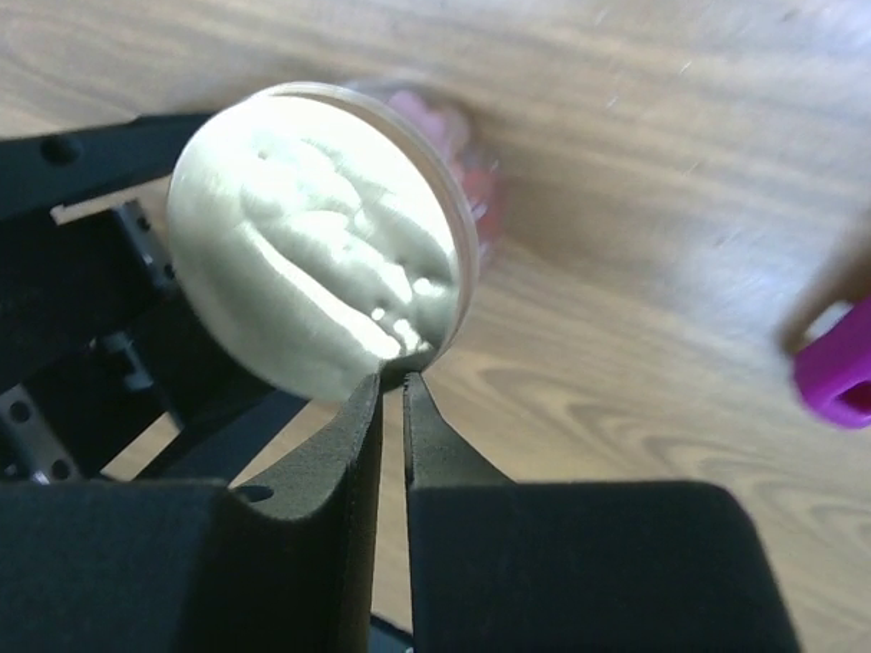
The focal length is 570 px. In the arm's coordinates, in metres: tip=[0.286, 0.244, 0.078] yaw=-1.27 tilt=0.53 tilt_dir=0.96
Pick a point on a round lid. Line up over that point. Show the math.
Round lid: at (317, 264)
Where the gripper would land: (461, 287)
Error right in the image ≈ -0.018 m
Error up in the image ≈ 0.032 m
Image right, in the arm's axes = (cos(yaw), sin(yaw)) = (cos(-1.27), sin(-1.27)) = (0.296, -0.955)
Image up, in the arm's axes = (-sin(yaw), cos(yaw)) = (0.955, 0.296)
Move = error right × image right + error up × image up = -0.018 × (0.296, -0.955) + 0.032 × (0.955, 0.296) = (0.025, 0.027) m
Goal = tip + move = (0.286, 0.244) + (0.025, 0.027) = (0.311, 0.271) m
Length of the move = √(0.025² + 0.027²) = 0.037 m
Lined up already (within 0.02 m)? 0.037 ≥ 0.02, so no
